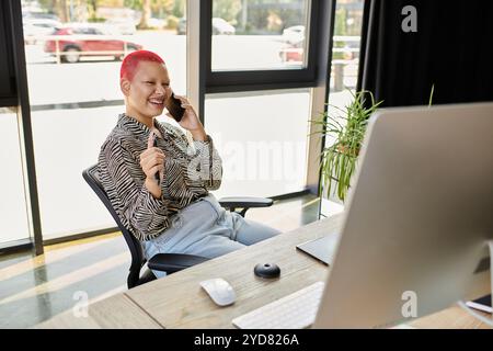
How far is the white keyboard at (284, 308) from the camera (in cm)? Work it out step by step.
Opposite edges: (233, 325), (324, 285)
Actual size ≈ 22.0 cm
Apparent size = √((324 − 233)² + (325 − 285)²) = 99 px
Focal length ≈ 480 px
Depth = focal length × actual size ÷ apparent size = 480 × 22.0 ÷ 99 = 106.7 cm
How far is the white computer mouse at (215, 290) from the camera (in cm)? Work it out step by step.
Opposite edges: (209, 279), (231, 305)
Actual size ≈ 7.9 cm
Apparent size = √((231 − 209)² + (305 − 279)²) = 34 px
Depth = focal length × actual size ÷ apparent size = 480 × 7.9 ÷ 34 = 111.5 cm
